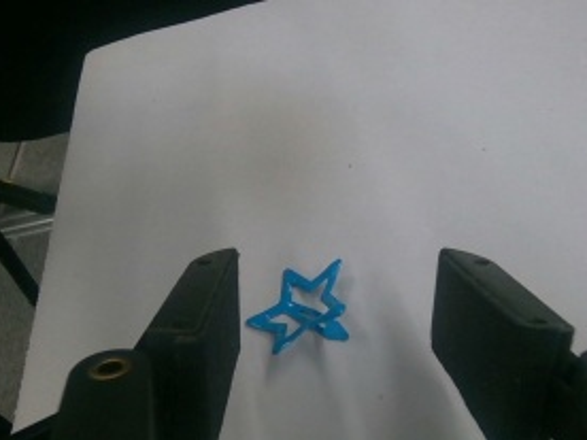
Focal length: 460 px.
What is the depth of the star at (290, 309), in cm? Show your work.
True size ≈ 2.3 cm
Edge pixels: (257, 315), (338, 301)
Size in pixels = sqrt((338 - 257)^2 + (315 - 301)^2) = 82 px
Depth = focal length * true size / size in pixels = 460 * 2.3 / 82 = 12.9 cm
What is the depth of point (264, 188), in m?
0.162
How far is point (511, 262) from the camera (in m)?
0.129
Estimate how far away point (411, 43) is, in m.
0.203
